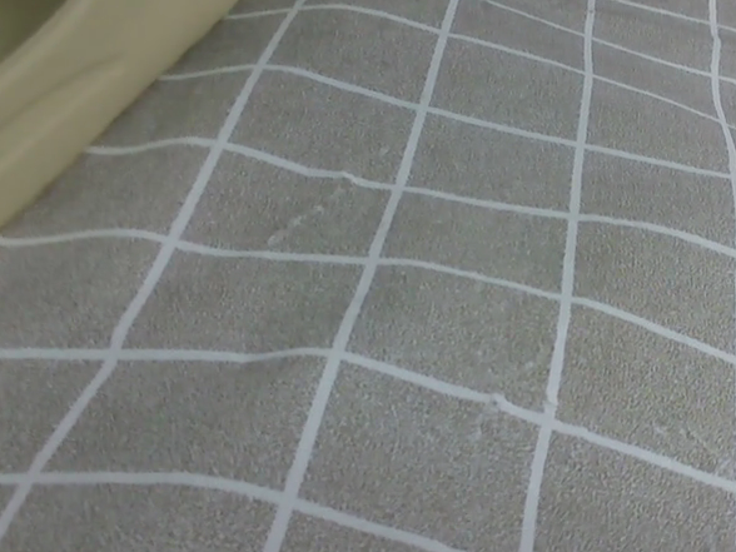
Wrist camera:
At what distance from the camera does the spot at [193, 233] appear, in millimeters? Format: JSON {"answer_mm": 327}
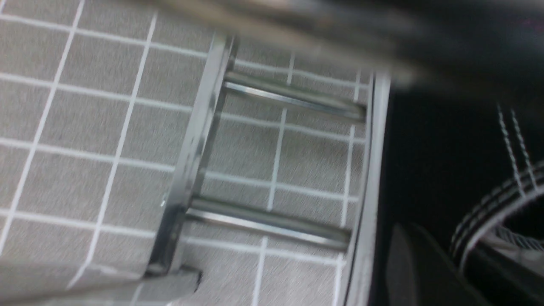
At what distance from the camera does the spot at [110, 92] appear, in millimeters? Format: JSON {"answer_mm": 236}
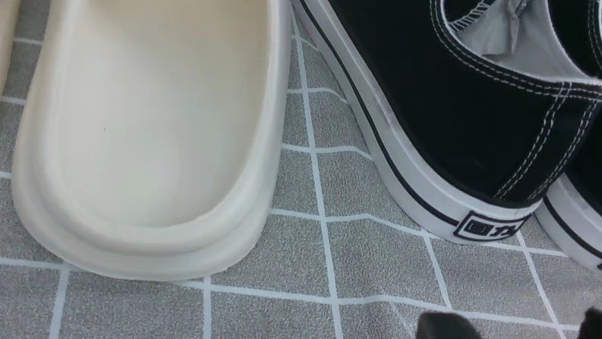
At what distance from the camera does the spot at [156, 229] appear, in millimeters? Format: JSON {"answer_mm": 210}
